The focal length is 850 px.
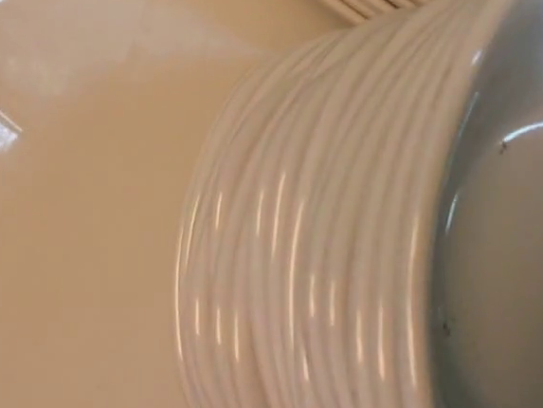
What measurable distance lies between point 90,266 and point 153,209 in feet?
0.07

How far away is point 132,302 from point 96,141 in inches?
1.75

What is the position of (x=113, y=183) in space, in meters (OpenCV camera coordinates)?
(-0.043, -0.005, 0.236)

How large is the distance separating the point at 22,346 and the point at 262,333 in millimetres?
80

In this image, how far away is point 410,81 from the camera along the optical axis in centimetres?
15.6

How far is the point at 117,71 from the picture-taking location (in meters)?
0.24

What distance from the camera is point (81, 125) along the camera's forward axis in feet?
0.77

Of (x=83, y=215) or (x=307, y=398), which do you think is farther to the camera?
(x=83, y=215)

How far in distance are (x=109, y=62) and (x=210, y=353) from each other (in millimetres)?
89

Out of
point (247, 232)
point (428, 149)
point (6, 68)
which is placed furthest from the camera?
point (6, 68)

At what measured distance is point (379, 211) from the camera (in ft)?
0.49

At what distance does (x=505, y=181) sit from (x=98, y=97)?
11.7 cm

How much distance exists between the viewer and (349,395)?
15.1 centimetres

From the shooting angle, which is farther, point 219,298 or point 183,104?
point 183,104

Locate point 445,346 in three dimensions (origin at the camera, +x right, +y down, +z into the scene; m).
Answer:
(0.035, 0.029, 0.169)

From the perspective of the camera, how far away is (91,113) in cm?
23.5

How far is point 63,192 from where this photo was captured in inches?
9.06

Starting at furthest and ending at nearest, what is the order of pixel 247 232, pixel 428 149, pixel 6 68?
pixel 6 68 → pixel 247 232 → pixel 428 149

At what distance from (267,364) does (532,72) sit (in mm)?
78

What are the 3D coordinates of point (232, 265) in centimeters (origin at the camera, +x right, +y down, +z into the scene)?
(-0.8, 1.3, 18.7)

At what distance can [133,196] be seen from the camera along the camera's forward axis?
23.8 cm

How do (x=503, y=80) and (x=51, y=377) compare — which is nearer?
(x=503, y=80)

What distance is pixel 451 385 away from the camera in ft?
0.55
